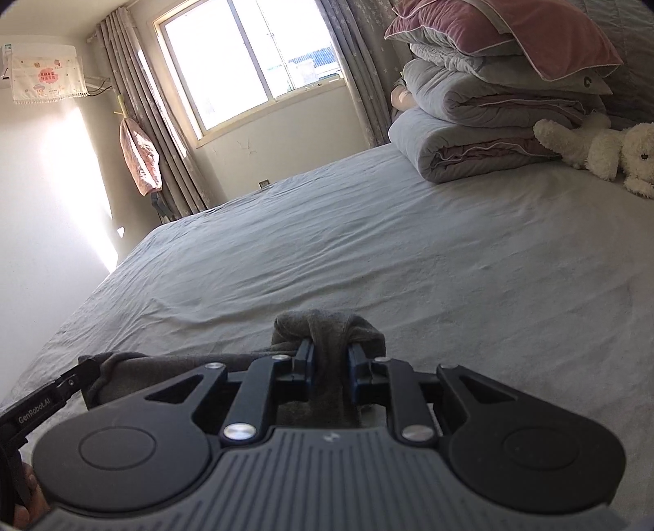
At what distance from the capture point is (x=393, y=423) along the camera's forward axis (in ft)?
0.20

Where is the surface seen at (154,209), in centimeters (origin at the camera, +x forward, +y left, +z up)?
(231.1, 152.9, 54.3)

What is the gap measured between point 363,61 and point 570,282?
7.238 feet

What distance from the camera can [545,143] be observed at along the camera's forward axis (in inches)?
18.51

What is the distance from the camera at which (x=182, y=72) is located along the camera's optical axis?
79.11 inches

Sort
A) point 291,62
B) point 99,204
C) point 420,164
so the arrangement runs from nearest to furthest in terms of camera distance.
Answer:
point 420,164 < point 99,204 < point 291,62

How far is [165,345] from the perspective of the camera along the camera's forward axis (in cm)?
45.6

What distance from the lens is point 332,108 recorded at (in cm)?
214.4

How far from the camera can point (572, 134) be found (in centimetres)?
41.7

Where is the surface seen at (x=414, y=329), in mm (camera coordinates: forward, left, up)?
(308, -89, -61)

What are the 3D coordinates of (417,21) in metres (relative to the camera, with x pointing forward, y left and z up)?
(0.583, -0.235, 0.672)

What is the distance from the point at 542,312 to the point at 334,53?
2.31 m

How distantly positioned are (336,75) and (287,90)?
415mm

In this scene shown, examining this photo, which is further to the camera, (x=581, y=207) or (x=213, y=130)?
(x=213, y=130)

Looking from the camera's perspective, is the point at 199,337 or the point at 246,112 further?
the point at 246,112

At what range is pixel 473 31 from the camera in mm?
367

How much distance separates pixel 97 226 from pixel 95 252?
0.21 metres

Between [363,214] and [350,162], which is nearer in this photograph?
[363,214]

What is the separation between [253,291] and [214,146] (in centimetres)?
225.1

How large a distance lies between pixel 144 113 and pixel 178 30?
33.51 inches

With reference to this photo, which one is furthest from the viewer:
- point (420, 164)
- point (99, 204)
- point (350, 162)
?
point (99, 204)

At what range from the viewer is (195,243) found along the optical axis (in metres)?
1.00

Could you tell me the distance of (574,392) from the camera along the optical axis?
165 mm
